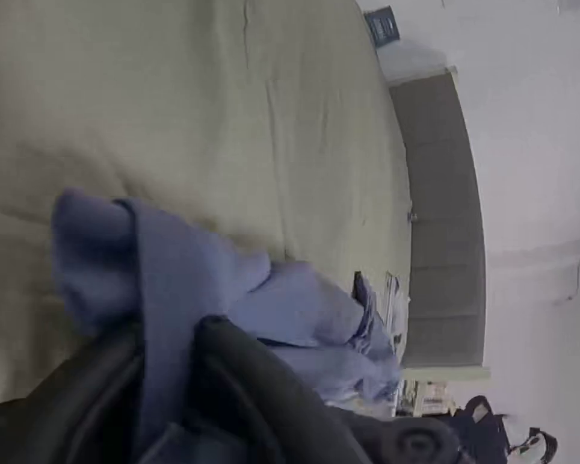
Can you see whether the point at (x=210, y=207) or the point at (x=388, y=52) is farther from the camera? point at (x=388, y=52)
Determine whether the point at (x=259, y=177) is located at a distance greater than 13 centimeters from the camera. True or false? true
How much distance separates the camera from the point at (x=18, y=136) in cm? 8.2
